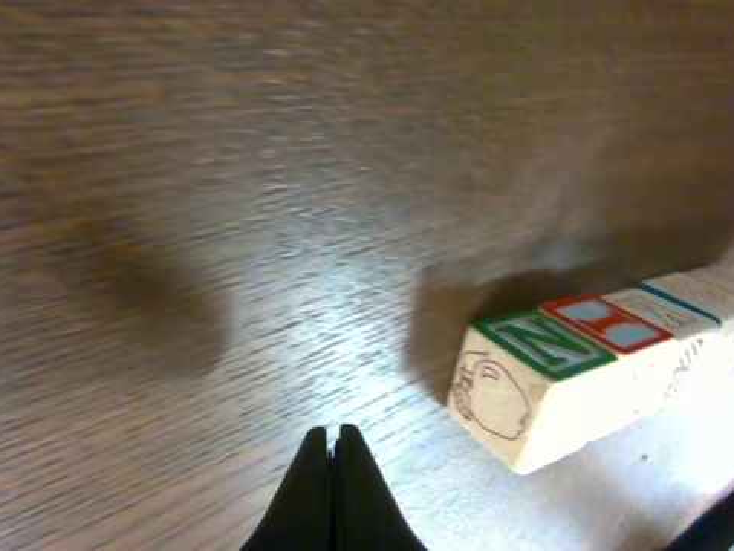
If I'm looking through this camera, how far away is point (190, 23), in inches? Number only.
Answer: 2.8
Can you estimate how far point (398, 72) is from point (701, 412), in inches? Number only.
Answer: 13.1
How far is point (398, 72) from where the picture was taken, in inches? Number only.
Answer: 3.8
